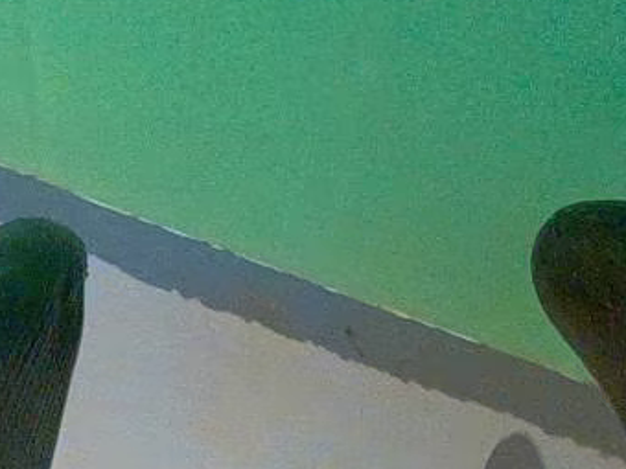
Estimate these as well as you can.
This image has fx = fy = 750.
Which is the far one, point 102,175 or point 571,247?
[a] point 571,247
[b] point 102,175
b

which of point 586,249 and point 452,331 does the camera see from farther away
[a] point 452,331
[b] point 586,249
a

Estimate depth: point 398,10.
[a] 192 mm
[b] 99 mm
b

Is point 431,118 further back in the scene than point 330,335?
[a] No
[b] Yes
a

